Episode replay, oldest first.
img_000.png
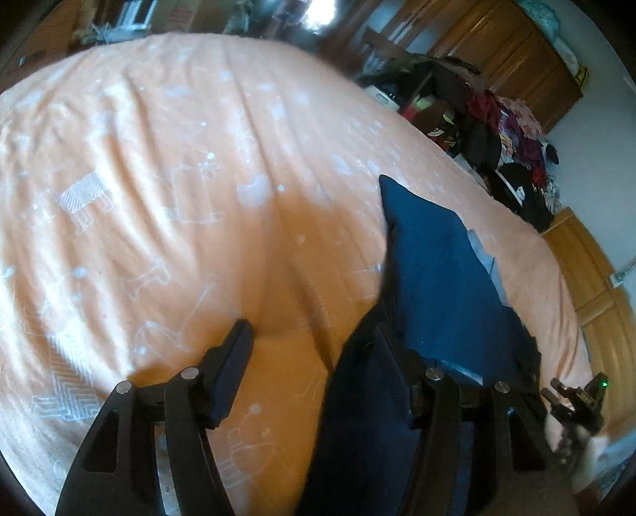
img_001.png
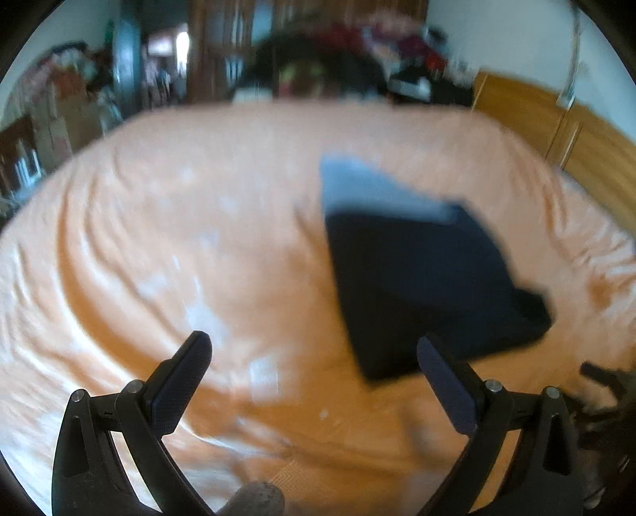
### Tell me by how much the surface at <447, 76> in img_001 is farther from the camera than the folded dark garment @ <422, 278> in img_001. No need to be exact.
It's 73 centimetres deeper.

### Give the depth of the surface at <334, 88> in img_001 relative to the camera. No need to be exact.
The surface at <334, 88> in img_001 sits about 126 centimetres away.

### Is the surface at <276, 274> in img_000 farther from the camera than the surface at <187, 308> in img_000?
yes

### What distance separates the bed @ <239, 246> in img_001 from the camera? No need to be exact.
Maybe 30 centimetres.

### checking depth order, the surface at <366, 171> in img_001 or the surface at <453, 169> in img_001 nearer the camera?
The surface at <366, 171> in img_001, by the look of it.

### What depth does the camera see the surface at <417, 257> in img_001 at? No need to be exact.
Somewhere near 31 centimetres.

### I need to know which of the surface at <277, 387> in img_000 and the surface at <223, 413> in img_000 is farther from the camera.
I think the surface at <277, 387> in img_000.

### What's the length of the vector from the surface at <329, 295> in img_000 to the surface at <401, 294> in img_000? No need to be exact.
It's about 7 centimetres.

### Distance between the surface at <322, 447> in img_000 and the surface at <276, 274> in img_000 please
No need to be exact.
About 10 centimetres, straight-line.

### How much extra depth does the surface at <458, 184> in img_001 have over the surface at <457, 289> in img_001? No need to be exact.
Around 27 centimetres deeper.

